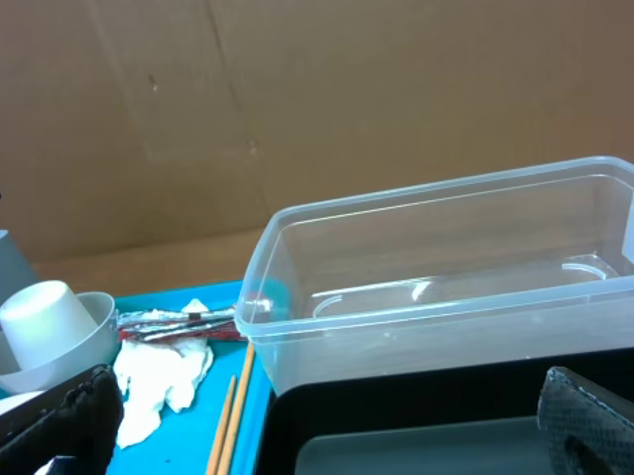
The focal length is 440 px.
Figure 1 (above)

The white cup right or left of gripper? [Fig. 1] left
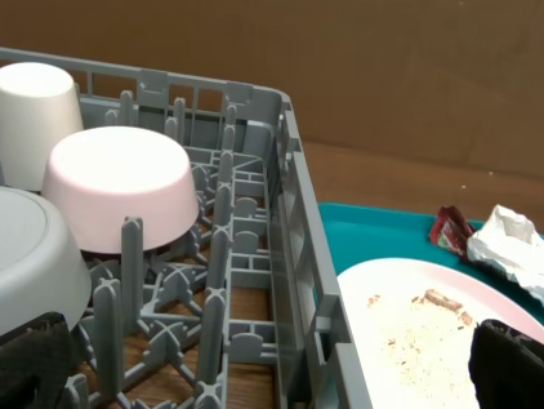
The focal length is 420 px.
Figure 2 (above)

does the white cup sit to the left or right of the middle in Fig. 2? left
